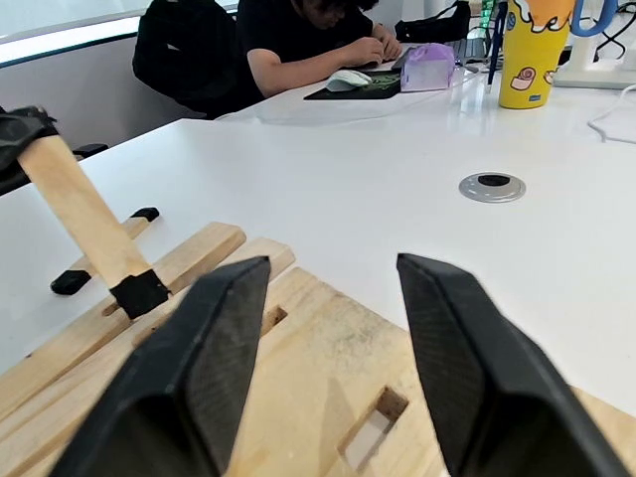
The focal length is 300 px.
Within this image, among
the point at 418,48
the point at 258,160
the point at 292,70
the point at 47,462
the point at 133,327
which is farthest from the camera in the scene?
the point at 292,70

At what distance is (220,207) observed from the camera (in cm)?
37.1

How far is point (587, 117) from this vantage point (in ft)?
1.314

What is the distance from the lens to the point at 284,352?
168 mm

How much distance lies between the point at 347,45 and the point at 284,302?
42.38 inches

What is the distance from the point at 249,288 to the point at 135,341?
0.164 meters

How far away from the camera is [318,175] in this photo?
0.395 meters

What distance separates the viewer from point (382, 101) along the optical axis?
0.629 metres

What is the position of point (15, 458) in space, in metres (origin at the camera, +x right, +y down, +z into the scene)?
(-0.160, 0.107, 0.152)

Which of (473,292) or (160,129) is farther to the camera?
(160,129)

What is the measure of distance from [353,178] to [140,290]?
0.860 ft

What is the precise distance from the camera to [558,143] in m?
0.355

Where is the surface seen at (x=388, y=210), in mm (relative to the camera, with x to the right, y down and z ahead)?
(67, -44, 305)

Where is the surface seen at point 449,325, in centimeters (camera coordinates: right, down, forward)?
(2.7, 1.5, 6.5)

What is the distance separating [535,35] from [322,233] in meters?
0.411

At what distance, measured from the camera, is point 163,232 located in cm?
34.3

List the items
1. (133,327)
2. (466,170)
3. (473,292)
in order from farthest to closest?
(466,170)
(133,327)
(473,292)

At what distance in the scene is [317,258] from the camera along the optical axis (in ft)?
0.863

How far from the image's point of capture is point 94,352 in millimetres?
207

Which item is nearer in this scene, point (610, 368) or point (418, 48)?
point (610, 368)

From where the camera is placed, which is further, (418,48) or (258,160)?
(418,48)

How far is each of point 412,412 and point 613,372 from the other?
0.368ft

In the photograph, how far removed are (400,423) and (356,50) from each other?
1017 millimetres
